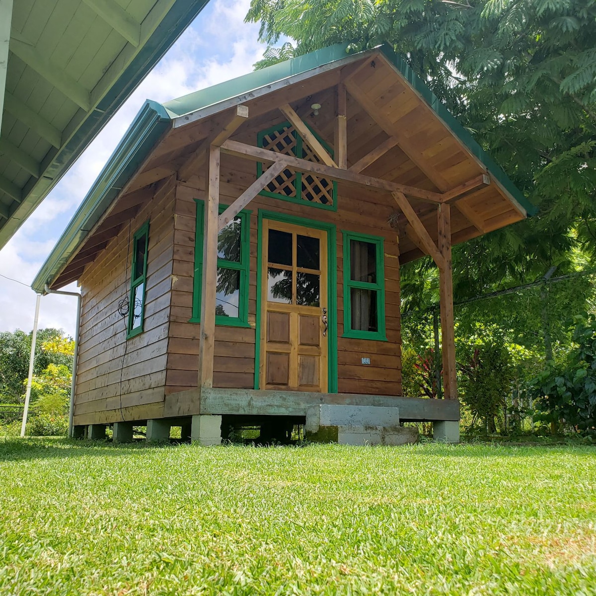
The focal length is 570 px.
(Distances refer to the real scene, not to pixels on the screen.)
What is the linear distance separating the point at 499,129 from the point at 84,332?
877 cm

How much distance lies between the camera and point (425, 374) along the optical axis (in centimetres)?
1177

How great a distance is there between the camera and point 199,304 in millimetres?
6984

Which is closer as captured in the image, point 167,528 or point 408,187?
point 167,528

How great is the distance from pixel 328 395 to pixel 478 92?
4707 millimetres

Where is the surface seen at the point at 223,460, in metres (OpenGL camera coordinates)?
(-0.50, -1.10, -3.89)

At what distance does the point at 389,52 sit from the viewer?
6.63 metres

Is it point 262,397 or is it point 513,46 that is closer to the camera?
point 262,397

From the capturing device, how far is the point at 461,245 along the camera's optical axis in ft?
32.9

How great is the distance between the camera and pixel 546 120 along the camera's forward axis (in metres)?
7.51

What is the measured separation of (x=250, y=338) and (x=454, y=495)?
16.1 feet

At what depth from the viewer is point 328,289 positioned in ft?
25.7

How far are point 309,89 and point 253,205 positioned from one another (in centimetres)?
163

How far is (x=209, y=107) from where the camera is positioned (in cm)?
553

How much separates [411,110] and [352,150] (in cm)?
150

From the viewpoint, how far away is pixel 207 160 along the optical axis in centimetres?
608

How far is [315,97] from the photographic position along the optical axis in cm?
783

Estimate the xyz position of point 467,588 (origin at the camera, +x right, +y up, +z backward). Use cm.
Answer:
(39, -66, -131)

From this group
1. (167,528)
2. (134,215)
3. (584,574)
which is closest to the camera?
(584,574)

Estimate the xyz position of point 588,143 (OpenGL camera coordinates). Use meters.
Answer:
(3.53, 1.87, -6.97)

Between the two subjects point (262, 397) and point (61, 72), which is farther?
point (262, 397)

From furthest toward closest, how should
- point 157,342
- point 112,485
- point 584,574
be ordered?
1. point 157,342
2. point 112,485
3. point 584,574

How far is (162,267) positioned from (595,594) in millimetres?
6616
